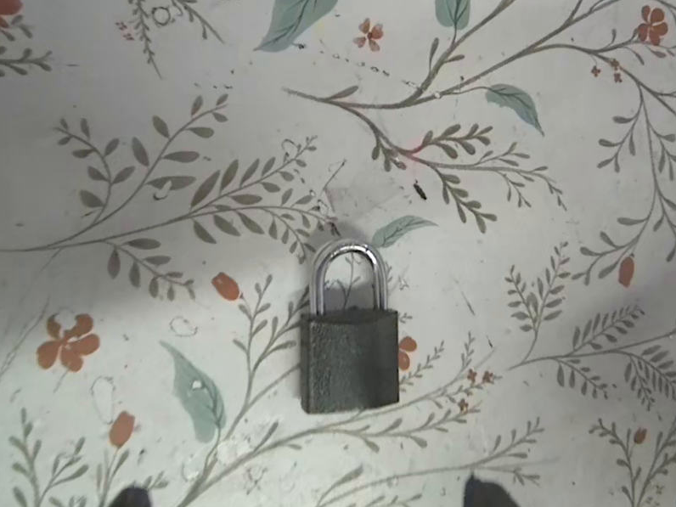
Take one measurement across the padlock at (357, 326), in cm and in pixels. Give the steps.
Physical size ≈ 3.0 cm
Opposite edges: (305, 326), (397, 326)
Size in pixels = 397 − 305 = 92 px
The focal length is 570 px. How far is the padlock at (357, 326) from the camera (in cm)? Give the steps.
Distance from the camera = focal length × physical size / size in pixels = 570 × 3.0 / 92 = 18.6 cm
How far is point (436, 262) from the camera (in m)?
0.202
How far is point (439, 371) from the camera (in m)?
0.201
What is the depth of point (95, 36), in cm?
17.3
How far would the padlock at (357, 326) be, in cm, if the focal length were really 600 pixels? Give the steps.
Distance from the camera = focal length × physical size / size in pixels = 600 × 3.0 / 92 = 19.6 cm
